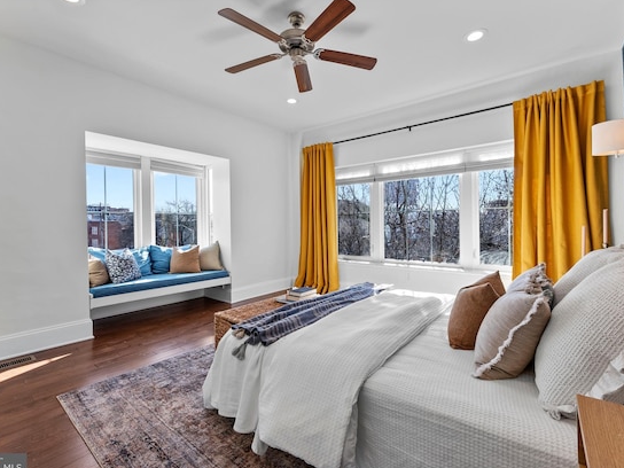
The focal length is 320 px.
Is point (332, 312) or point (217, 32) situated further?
point (217, 32)

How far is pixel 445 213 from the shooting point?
4.01 meters

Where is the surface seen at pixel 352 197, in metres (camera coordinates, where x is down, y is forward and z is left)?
(-0.56, 4.85, -0.63)

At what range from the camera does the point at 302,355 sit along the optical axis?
4.56ft

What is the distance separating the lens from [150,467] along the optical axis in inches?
56.0

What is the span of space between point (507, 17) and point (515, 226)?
1916 mm

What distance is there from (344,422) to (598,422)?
744 millimetres

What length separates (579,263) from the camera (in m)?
1.64

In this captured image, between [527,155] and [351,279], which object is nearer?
[527,155]

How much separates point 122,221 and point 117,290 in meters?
1.17

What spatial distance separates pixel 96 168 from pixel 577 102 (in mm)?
5224

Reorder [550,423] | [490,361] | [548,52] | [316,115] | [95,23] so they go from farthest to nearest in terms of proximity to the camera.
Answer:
1. [316,115]
2. [548,52]
3. [95,23]
4. [490,361]
5. [550,423]

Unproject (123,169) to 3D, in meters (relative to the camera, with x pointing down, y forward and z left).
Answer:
(-0.84, 4.12, 2.44)

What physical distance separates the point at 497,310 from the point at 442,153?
3.01 m

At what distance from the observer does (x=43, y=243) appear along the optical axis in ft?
9.20

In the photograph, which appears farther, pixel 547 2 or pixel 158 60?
pixel 158 60

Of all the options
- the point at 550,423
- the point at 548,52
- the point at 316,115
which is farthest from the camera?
the point at 316,115

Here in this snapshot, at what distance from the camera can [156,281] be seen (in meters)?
3.62

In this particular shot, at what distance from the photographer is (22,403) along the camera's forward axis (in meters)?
1.97

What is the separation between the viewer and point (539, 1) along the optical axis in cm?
219

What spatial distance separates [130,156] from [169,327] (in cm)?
227

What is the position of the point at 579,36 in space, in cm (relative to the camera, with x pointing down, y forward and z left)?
(-164, 261, -222)

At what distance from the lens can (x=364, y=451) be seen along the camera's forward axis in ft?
3.94
